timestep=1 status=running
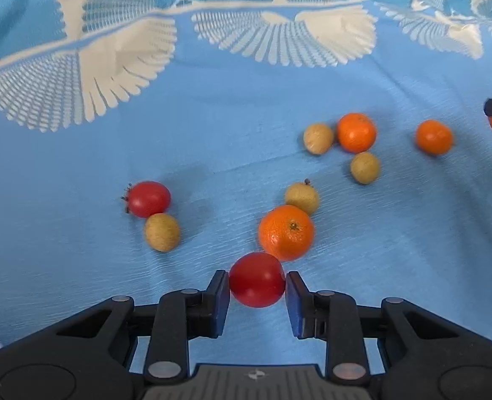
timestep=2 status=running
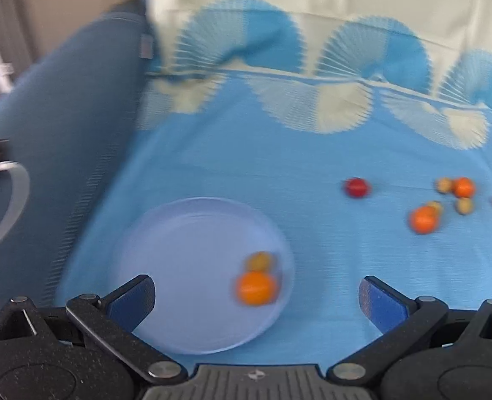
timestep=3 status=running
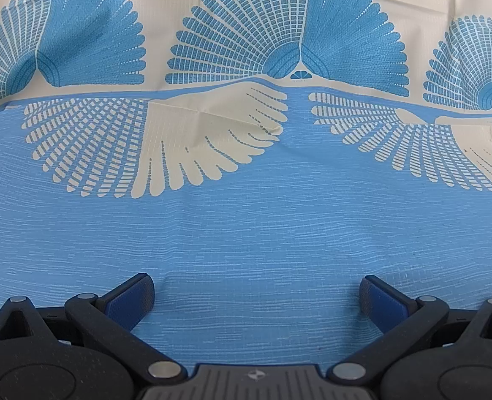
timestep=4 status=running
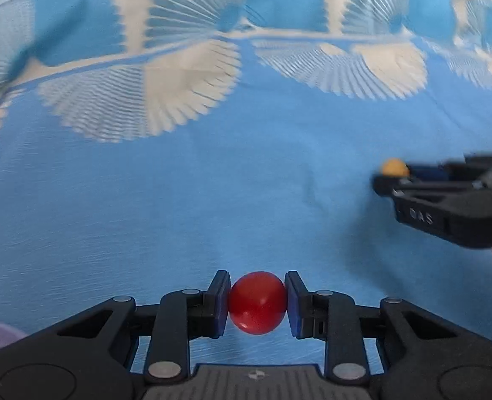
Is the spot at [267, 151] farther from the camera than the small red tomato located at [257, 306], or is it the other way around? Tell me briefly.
The spot at [267, 151] is more distant.
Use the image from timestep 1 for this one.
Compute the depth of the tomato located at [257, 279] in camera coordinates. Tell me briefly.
Estimated at 5.4 inches.
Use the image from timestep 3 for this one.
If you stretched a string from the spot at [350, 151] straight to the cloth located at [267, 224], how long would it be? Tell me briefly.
4.2 inches
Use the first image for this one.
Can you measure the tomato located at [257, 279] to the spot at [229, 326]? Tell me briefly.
It comes to 2.6 inches.
